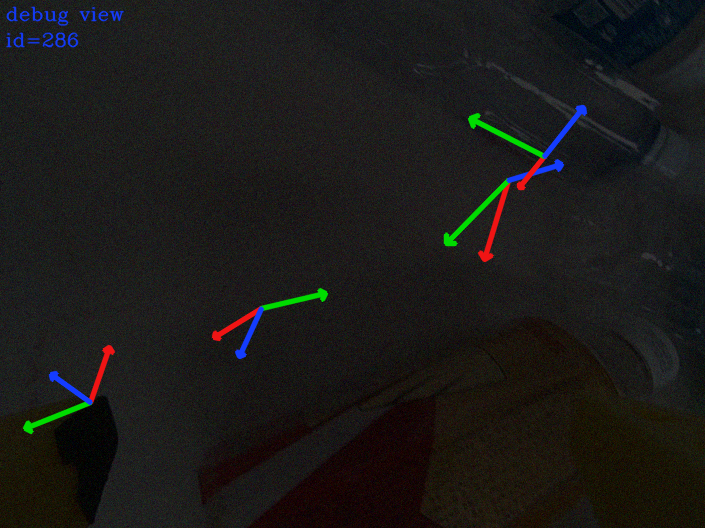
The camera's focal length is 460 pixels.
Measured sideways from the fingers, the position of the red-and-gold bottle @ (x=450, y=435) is 34 millimetres to the right.
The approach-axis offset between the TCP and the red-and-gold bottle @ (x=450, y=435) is 31 millimetres.
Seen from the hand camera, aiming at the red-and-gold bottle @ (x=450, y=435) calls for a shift down.
